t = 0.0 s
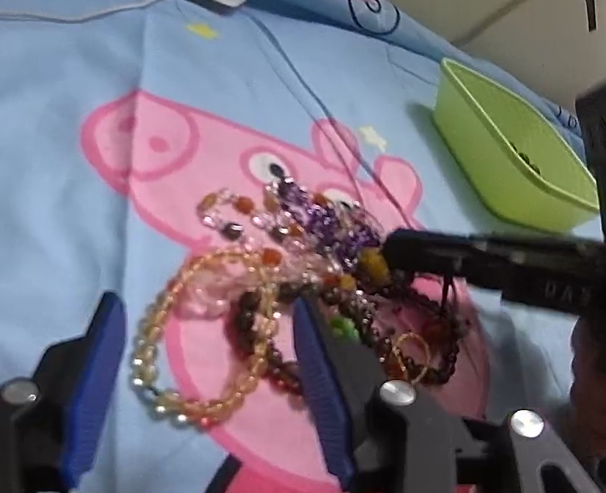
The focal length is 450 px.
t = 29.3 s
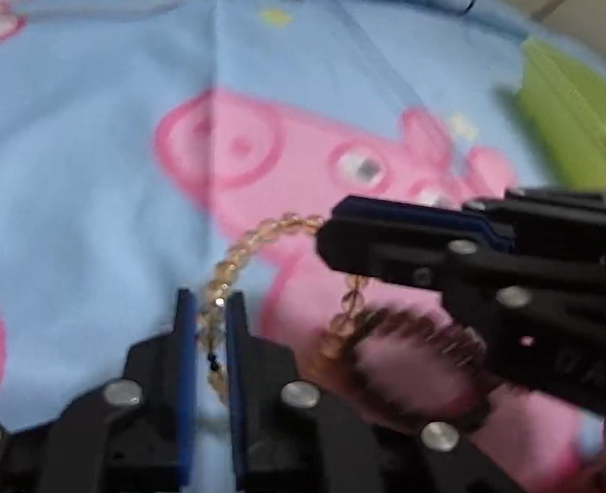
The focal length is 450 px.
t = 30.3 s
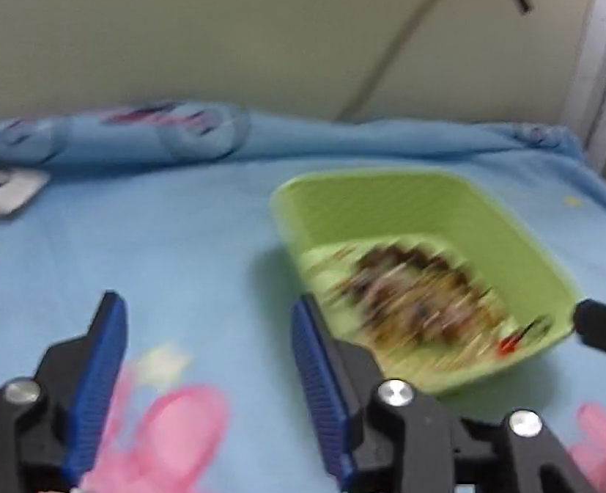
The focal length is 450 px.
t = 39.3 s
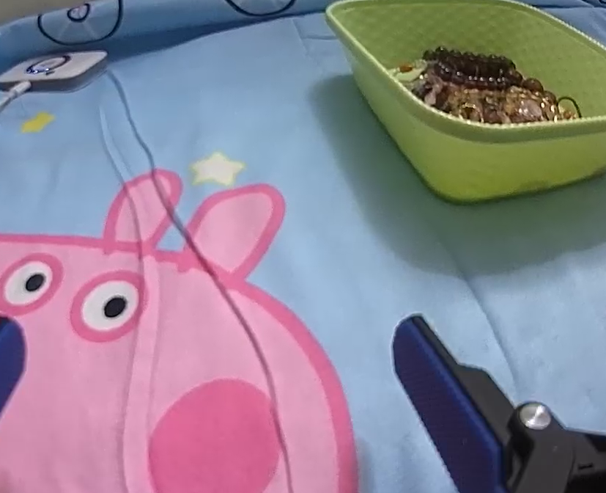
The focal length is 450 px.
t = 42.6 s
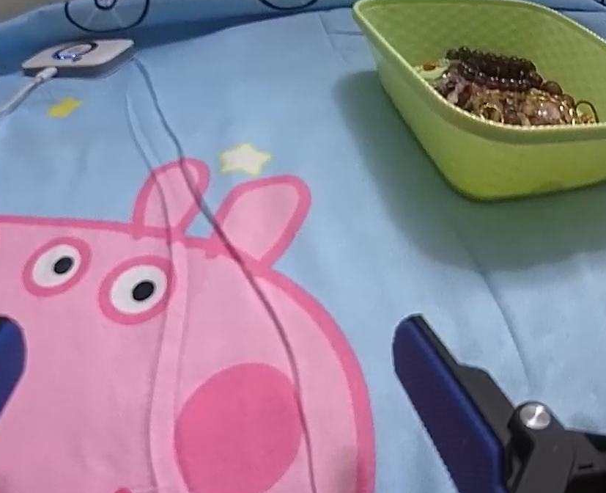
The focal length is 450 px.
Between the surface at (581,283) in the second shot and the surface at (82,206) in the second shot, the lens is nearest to the surface at (581,283) in the second shot.
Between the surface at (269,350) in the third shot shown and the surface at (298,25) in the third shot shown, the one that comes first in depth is the surface at (269,350) in the third shot shown.
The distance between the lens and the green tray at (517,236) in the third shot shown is 30.6 cm.
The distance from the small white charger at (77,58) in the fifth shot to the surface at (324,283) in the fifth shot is 28.4 cm.
